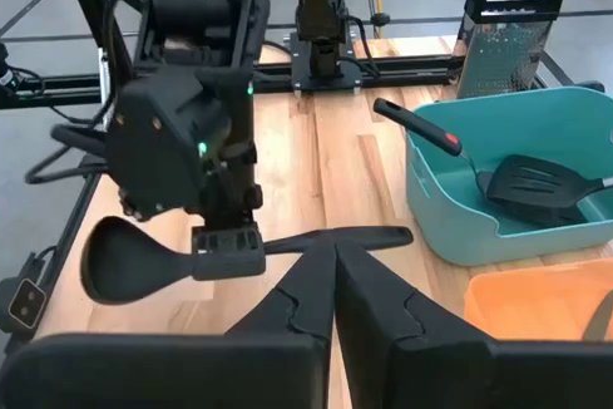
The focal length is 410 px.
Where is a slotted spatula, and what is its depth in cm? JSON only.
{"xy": [533, 182], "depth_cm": 50.6}
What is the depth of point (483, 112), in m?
0.518
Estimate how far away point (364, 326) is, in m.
0.072
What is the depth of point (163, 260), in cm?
39.7
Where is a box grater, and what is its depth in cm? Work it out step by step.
Pixel: (505, 26)
Edge pixels: (464, 17), (547, 38)
Size in pixels = √((547 - 464)² + (38 - 17)²) = 86 px
Real size ≈ 12.1 cm
Depth = focal length × real size / size in pixels = 410 × 12.1 / 86 = 57.7 cm
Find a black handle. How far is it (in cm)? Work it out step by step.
Pixel: (396, 113)
Edge pixels: (375, 100), (461, 150)
Size in pixels = √((461 - 375)² + (150 - 100)²) = 99 px
Real size ≈ 12.0 cm
Depth = focal length × real size / size in pixels = 410 × 12.0 / 99 = 49.7 cm
